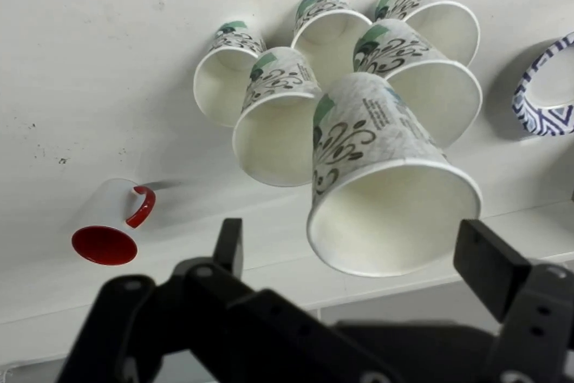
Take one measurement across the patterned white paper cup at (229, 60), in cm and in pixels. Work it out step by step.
Actual size: about 11.4 cm
Edge pixels: (207, 117), (245, 23)
Size in pixels = sqrt((245 - 207)^2 + (117 - 23)^2) = 101 px
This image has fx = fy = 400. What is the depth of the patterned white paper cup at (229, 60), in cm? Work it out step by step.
Depth = focal length * actual size / size in pixels = 400 * 11.4 / 101 = 45.1 cm
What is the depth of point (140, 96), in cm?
51.9
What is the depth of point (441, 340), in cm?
9.1
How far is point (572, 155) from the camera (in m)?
0.619
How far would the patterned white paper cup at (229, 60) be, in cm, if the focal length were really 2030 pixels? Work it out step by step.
Depth = focal length * actual size / size in pixels = 2030 * 11.4 / 101 = 229.1 cm
